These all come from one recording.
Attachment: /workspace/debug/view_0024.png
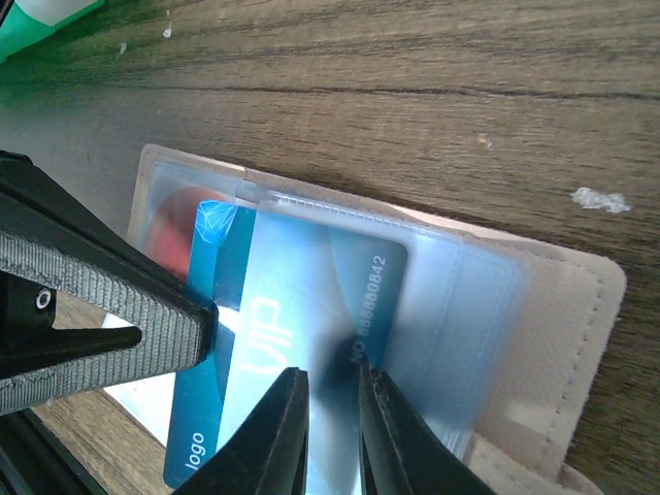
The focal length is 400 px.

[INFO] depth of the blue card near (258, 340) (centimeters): 11
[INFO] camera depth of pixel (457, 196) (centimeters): 9
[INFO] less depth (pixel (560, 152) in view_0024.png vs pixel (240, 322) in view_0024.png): pixel (560, 152) in view_0024.png
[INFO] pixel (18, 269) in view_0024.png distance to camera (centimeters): 9
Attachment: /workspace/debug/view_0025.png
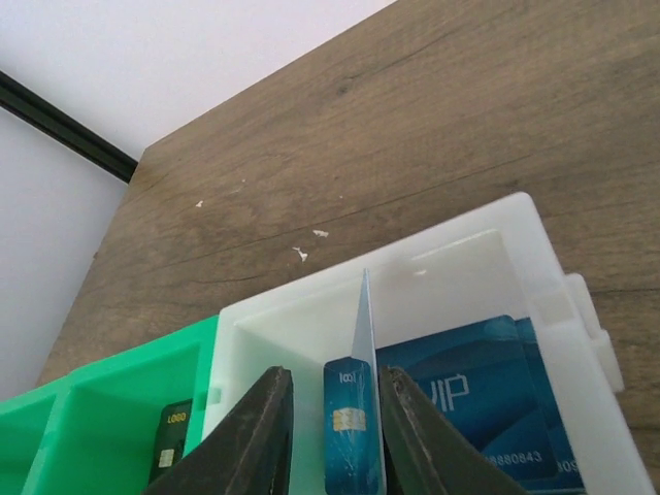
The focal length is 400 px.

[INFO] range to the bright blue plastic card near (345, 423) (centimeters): 16
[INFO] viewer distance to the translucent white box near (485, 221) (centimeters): 11
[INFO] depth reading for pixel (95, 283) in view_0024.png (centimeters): 10
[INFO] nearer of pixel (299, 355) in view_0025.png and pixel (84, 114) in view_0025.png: pixel (299, 355) in view_0025.png
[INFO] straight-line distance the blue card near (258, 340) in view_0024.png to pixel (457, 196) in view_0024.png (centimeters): 6
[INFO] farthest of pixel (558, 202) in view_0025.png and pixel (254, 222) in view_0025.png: pixel (254, 222) in view_0025.png
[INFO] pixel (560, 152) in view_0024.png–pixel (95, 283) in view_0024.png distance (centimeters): 11
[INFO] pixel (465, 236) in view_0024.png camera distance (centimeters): 9
